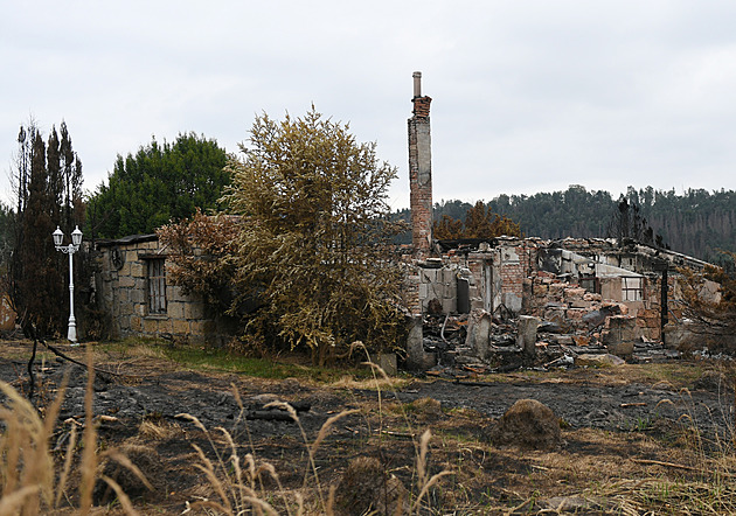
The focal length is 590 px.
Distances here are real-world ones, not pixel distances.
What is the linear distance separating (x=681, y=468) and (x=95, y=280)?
617 inches

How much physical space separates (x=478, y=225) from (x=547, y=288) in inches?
777

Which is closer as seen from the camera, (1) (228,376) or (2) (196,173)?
(1) (228,376)

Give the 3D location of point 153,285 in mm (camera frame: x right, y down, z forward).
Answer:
(-5361, 687, 14852)

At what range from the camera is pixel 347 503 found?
3939 mm

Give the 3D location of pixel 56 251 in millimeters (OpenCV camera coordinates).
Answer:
(-8277, -171, 15789)

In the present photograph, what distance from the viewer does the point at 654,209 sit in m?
61.0

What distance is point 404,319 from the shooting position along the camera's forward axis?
11.9m

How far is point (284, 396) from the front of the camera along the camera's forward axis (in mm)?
8266

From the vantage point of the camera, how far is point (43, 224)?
15.5 meters

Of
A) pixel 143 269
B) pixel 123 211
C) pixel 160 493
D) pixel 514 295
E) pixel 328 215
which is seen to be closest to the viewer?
pixel 160 493

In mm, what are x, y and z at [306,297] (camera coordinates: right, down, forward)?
(-1155, 737, 11180)

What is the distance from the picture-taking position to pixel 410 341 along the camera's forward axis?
38.7 feet

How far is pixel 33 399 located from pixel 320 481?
3.82 m

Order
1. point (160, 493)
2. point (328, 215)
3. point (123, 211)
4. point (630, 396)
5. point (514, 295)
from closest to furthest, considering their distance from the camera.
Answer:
point (160, 493)
point (630, 396)
point (328, 215)
point (514, 295)
point (123, 211)

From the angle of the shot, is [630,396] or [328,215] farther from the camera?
[328,215]

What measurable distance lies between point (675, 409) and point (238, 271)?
813 cm

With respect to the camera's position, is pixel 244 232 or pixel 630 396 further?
pixel 244 232

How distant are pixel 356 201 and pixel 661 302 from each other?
27.8 feet

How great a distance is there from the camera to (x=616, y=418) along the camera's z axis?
22.5 feet

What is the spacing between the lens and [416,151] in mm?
20000

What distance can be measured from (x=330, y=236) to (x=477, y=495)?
747 cm

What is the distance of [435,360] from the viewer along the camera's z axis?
12.1m
